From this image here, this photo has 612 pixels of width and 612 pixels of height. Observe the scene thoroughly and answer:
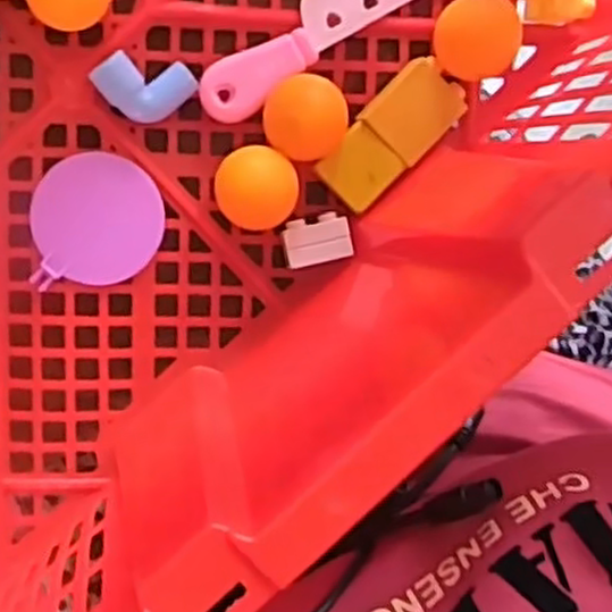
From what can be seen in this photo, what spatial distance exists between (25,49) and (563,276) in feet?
0.83

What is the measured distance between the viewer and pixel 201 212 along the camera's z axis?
389 mm

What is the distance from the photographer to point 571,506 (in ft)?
0.95

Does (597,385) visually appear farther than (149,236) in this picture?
Yes

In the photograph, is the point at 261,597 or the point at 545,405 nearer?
the point at 261,597

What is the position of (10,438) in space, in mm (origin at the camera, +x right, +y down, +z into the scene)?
(-136, 61, 386)

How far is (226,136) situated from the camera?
0.39 m

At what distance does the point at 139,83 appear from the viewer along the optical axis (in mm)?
367

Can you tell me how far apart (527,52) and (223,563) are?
0.28 metres

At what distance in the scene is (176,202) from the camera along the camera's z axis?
1.268ft

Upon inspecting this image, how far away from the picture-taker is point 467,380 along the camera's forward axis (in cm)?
25.3

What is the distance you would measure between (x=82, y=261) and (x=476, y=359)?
0.651 feet

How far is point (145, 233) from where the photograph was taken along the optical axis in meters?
0.38

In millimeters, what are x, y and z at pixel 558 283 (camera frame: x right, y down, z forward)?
(74, -7, 256)

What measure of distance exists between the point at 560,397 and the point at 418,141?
5.84 inches

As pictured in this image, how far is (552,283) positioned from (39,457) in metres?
0.25

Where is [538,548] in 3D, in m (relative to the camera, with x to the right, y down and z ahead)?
(0.077, 0.080, 0.284)

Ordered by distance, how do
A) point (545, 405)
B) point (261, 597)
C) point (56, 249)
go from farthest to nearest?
point (545, 405) → point (56, 249) → point (261, 597)

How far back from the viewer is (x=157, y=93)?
1.209ft

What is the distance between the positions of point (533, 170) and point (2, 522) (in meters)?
0.28

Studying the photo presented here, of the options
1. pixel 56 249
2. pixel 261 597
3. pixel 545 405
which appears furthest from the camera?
pixel 545 405

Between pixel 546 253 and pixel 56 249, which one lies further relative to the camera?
pixel 56 249

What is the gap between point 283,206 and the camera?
0.38m
